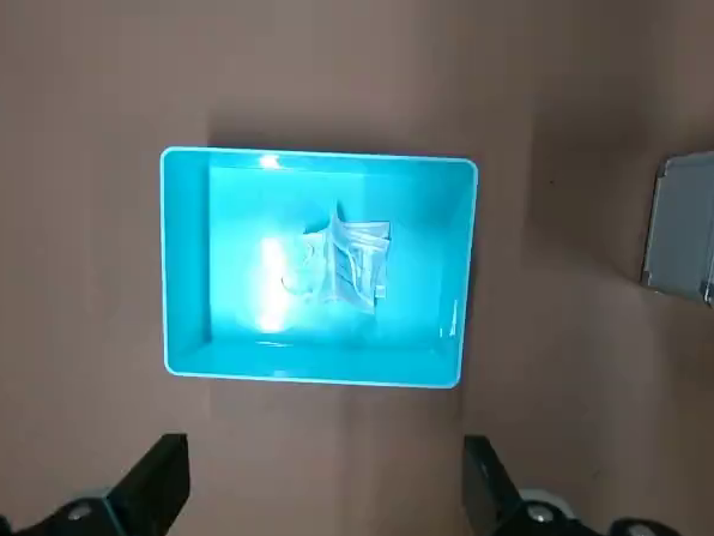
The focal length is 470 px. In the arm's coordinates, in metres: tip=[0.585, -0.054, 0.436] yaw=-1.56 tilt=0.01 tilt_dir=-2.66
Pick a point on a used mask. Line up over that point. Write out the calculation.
Used mask: at (340, 260)
Where the gripper would land: (349, 286)
Error right in the image ≈ -0.010 m
Error up in the image ≈ 0.031 m
Image right, in the arm's axes = (cos(yaw), sin(yaw)) = (cos(-1.56), sin(-1.56)) = (0.011, -1.000)
Image up, in the arm's axes = (-sin(yaw), cos(yaw)) = (1.000, 0.011)
Move = error right × image right + error up × image up = -0.010 × (0.011, -1.000) + 0.031 × (1.000, 0.011) = (0.031, 0.010) m
New position = tip + move = (0.585, -0.054) + (0.031, 0.010) = (0.616, -0.044) m
Length of the move = √(0.031² + 0.010²) = 0.033 m
Lined up before the move (within 0.02 m)? 0.033 ≥ 0.02, so no
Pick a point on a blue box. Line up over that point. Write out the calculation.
Blue box: at (182, 271)
Where the gripper would land: (349, 286)
Error right in the image ≈ -0.186 m
Error up in the image ≈ 0.024 m
Image right, in the arm's axes = (cos(yaw), sin(yaw)) = (cos(-1.56), sin(-1.56)) = (0.011, -1.000)
Image up, in the arm's axes = (-sin(yaw), cos(yaw)) = (1.000, 0.011)
Move = error right × image right + error up × image up = -0.186 × (0.011, -1.000) + 0.024 × (1.000, 0.011) = (0.022, 0.186) m
New position = tip + move = (0.585, -0.054) + (0.022, 0.186) = (0.607, 0.132) m
Length of the move = √(0.022² + 0.186²) = 0.187 m
Lined up before the move (within 0.02 m)? 0.187 ≥ 0.02, so no
